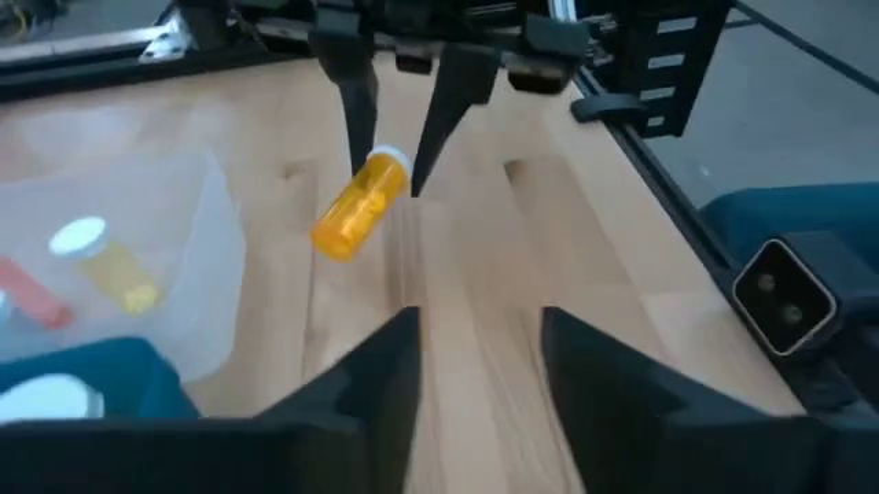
To grasp the amber medicine bottle seen at 339,232, what opening width is needed?
2.3 cm.
What does the white cap seen at 77,242 measure across?
2.8 cm.
Next: overall length of the amber medicine bottle seen at 339,232.
6.5 cm.
What's the distance to the white cap seen at 77,242 from the camera position?
22.3 cm.
